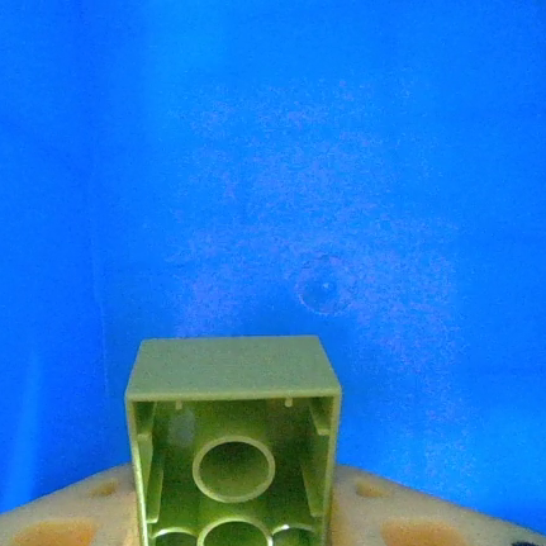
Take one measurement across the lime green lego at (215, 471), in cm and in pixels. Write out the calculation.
Real size: about 3.1 cm
Edge pixels: (134, 471), (332, 471)
Apparent size = 332 - 134 = 198 px
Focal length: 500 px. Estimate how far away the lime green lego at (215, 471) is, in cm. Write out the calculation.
Depth = focal length * real size / apparent size = 500 * 3.1 / 198 = 7.8 cm
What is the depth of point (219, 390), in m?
0.076
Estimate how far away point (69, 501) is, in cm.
7.5
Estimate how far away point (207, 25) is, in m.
0.139
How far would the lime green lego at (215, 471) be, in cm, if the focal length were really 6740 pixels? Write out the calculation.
Depth = focal length * real size / apparent size = 6740 * 3.1 / 198 = 105.5 cm
